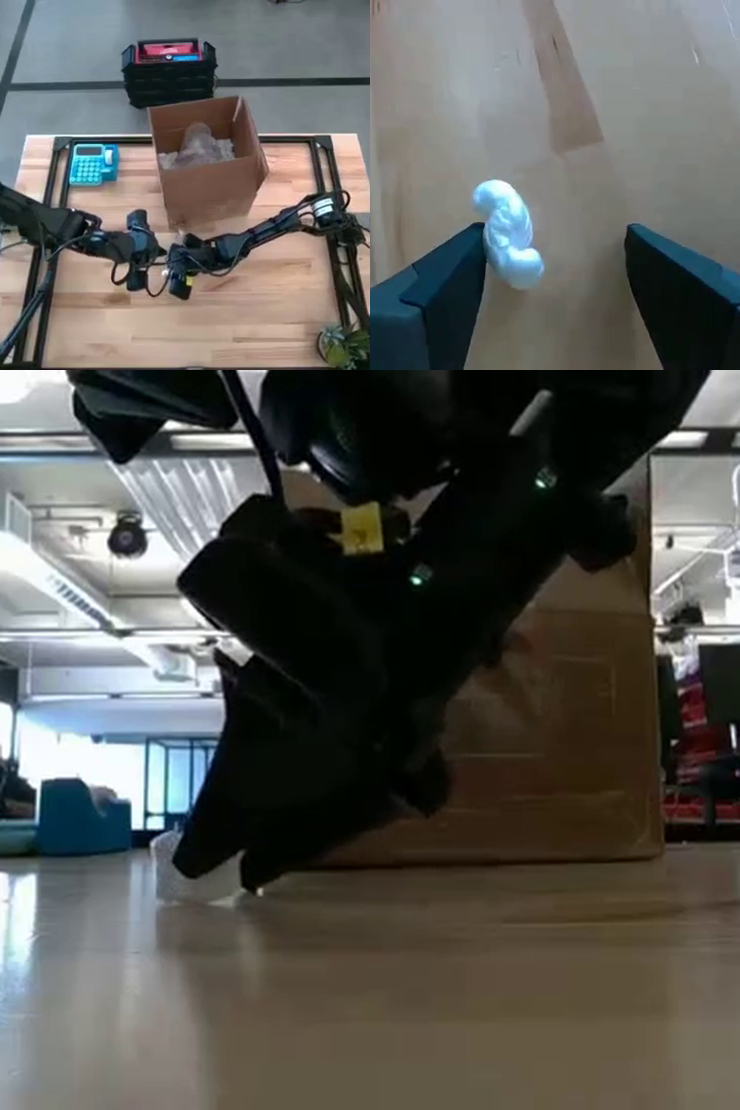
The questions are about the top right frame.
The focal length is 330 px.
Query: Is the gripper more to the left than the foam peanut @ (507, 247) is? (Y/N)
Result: N.
